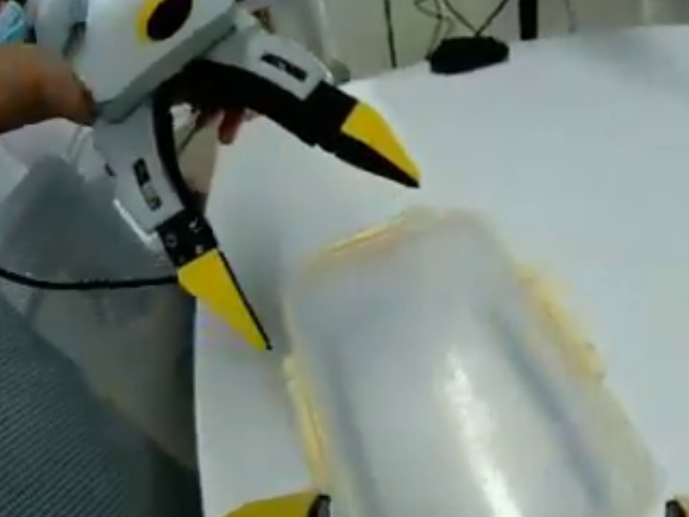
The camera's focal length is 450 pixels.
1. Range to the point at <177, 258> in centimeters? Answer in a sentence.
Along the camera's viewing axis, the point at <177, 258> is 18.7 cm out.
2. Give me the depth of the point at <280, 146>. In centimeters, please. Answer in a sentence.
The point at <280, 146> lies at roughly 49.4 cm from the camera.
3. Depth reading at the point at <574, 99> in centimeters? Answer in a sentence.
The point at <574, 99> appears at a camera distance of 40.5 cm.
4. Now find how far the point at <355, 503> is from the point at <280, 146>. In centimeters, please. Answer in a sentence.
Going straight from the point at <280, 146> to the point at <355, 503> covers 38.5 cm.
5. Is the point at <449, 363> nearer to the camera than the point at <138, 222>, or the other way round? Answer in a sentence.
Between the point at <138, 222> and the point at <449, 363>, the one more in the foreground is the point at <138, 222>.
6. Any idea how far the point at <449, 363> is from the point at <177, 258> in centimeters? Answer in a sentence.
The 3D distance between the point at <449, 363> and the point at <177, 258> comes to 15.3 cm.
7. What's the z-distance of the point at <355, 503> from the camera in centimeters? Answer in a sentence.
The distance between the lens and the point at <355, 503> is 20.4 cm.
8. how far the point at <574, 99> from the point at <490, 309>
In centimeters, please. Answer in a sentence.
The point at <574, 99> and the point at <490, 309> sit about 28.5 cm from each other.
